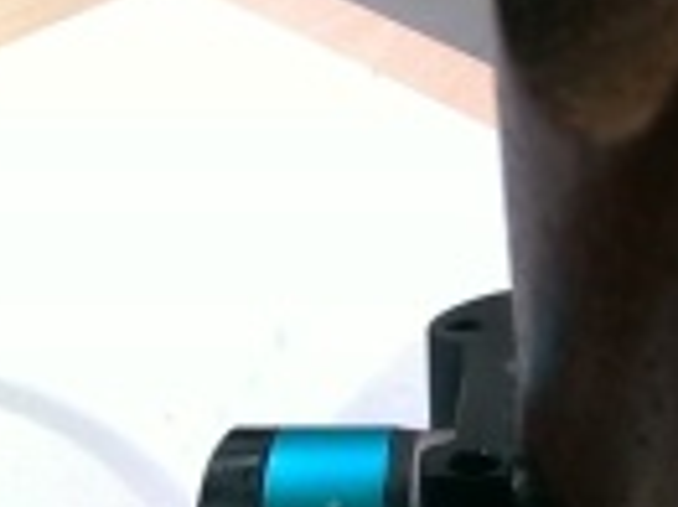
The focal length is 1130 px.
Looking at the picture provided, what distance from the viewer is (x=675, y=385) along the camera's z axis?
63 millimetres

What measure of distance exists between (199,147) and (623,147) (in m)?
0.465

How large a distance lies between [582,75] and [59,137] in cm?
46.3

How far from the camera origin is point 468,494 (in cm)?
7.9

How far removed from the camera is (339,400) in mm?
402

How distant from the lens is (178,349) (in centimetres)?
40.7

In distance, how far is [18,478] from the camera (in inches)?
13.20

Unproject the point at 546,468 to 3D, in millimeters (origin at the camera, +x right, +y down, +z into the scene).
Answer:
(15, 15, 78)

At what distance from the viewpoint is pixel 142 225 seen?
46.0 cm

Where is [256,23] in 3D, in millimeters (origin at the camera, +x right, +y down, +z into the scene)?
(-40, -120, 615)

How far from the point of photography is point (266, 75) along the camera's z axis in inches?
22.63

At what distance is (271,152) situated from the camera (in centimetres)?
52.0

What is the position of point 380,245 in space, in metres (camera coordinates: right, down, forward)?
(0.019, -0.003, 0.480)

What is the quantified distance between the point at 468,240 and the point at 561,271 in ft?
1.438

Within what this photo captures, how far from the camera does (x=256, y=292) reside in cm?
44.1

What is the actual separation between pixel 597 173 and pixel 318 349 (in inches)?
14.57
